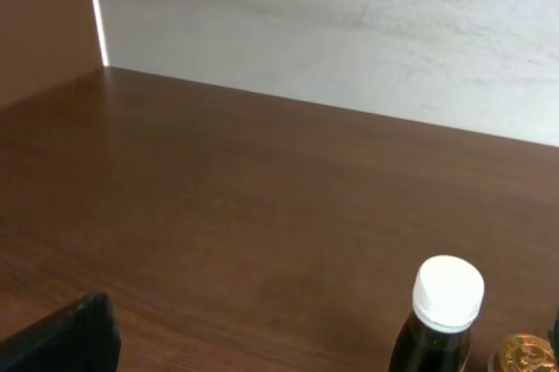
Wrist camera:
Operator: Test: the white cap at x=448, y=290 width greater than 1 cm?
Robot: yep
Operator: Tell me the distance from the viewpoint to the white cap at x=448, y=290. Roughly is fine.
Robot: about 20 cm
